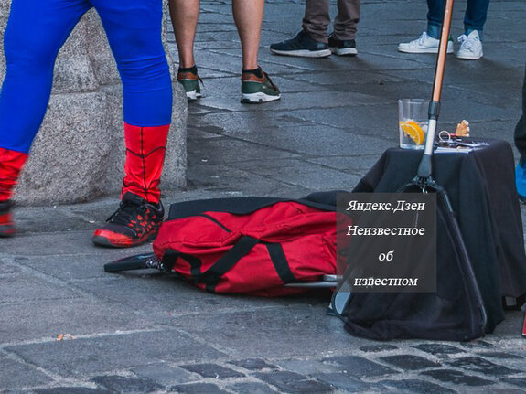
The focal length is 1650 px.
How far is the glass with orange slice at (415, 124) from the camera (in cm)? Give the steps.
Edge pixels: (413, 99), (412, 149)
Real span ≈ 14.0 cm
Span in the image = √((413 − 412)² + (149 − 99)²) = 50 px
Distance from the camera = focal length × real span ÷ span in the image = 1650 × 14.0 ÷ 50 = 462.0 cm
